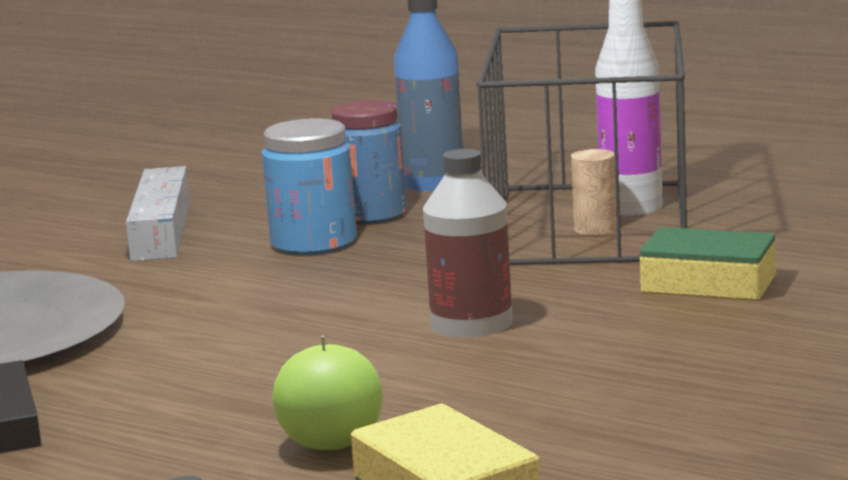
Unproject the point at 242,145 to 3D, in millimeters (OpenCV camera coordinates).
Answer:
(-208, -108, 2123)

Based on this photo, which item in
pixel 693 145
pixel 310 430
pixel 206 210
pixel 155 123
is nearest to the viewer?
pixel 310 430

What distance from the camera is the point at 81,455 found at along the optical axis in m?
1.306

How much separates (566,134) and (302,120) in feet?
1.427

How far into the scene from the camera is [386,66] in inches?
97.82

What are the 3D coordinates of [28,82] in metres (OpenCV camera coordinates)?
(-0.541, -0.215, 2.530)

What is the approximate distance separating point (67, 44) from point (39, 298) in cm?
121.9

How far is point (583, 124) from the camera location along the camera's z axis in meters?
2.118

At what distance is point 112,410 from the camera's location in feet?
4.535

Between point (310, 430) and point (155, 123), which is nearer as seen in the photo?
point (310, 430)

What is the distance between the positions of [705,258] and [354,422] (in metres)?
0.403

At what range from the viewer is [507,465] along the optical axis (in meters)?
1.153

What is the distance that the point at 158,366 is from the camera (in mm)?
1464

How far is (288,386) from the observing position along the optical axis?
1261 millimetres

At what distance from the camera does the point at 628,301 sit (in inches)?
60.63

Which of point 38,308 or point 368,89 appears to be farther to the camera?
point 368,89

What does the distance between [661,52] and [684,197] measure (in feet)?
2.890
